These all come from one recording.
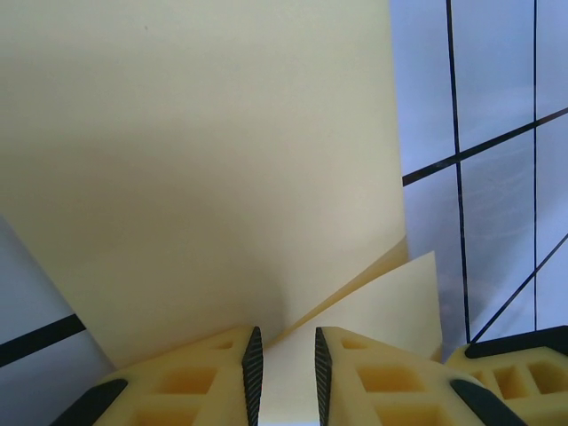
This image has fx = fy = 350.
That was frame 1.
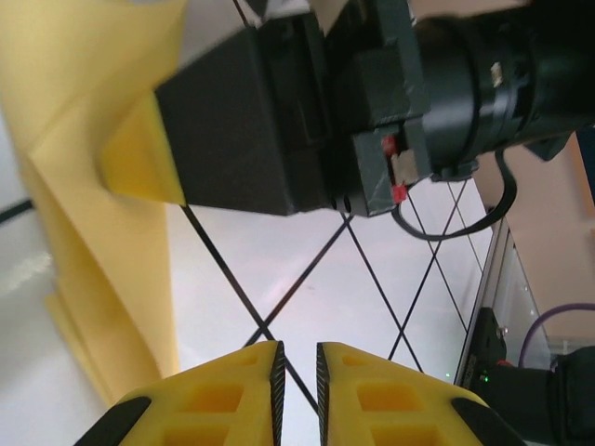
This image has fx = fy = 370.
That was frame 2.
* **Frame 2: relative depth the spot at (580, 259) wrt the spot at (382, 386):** 19.0 inches
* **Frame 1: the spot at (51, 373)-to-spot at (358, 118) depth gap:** 1.8 inches
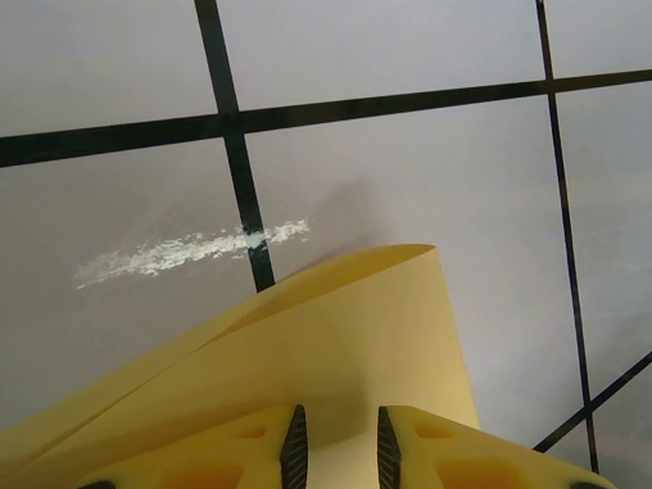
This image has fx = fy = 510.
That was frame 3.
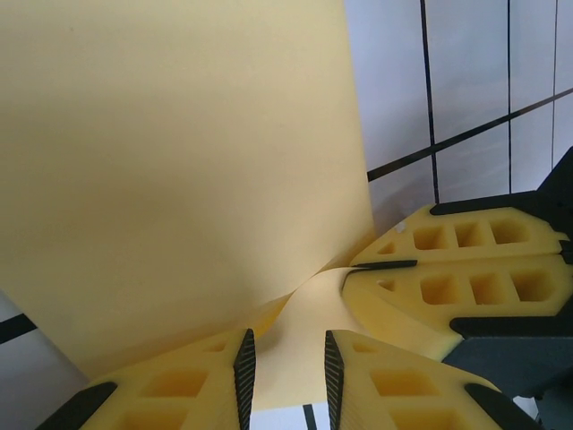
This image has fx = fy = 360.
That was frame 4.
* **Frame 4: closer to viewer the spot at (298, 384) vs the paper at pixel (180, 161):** The paper at pixel (180, 161)
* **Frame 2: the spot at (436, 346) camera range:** 12.7 inches
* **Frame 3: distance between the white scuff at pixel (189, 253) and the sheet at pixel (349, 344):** 1.4 inches
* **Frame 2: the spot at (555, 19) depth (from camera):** 5.1 inches
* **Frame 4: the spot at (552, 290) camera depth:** 3.8 inches
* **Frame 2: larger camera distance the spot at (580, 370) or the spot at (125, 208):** The spot at (580, 370)
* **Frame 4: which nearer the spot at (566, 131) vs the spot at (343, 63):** The spot at (343, 63)
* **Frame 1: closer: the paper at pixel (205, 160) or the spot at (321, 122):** The paper at pixel (205, 160)
